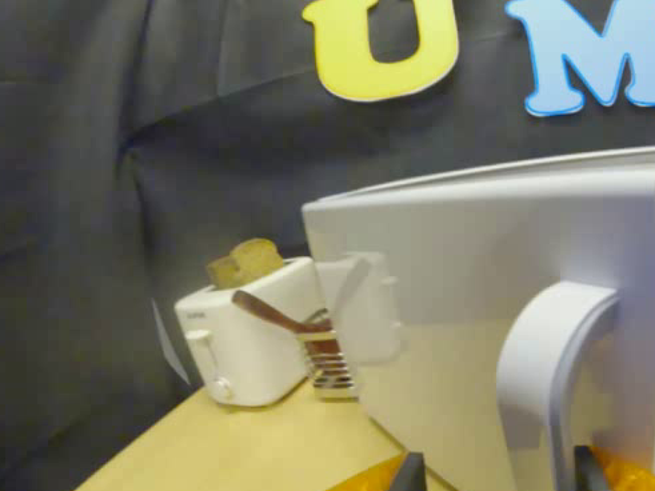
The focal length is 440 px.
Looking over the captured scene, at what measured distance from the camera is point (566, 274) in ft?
0.36

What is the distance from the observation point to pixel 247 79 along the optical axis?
34.24 inches

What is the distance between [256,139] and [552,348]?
84.4 centimetres

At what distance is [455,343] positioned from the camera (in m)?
0.19

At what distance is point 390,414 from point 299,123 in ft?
2.22

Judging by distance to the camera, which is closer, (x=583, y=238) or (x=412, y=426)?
(x=583, y=238)

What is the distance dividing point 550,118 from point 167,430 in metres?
0.87

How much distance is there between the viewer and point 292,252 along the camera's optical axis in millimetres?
851

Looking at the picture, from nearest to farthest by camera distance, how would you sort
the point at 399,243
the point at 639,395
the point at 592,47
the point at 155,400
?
the point at 639,395
the point at 399,243
the point at 592,47
the point at 155,400

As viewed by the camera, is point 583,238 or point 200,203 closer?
point 583,238

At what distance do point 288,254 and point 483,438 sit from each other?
2.266 ft

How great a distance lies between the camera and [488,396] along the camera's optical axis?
0.17 metres

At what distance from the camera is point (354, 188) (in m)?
0.81

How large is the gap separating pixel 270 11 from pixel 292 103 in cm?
30.9

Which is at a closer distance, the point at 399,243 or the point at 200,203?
the point at 399,243

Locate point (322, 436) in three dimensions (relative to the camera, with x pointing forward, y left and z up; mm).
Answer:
(437, 22, -236)

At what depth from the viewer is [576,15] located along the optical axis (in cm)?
64.8

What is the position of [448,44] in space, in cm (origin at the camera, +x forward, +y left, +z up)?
(74.6, -20.3, 45.9)

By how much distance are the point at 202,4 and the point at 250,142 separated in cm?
51.5

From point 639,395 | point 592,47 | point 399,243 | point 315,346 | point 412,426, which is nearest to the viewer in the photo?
point 639,395

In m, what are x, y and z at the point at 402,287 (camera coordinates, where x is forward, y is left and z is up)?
(0.224, -0.039, -0.025)

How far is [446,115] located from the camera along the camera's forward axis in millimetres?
753

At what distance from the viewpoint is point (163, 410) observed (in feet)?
2.85
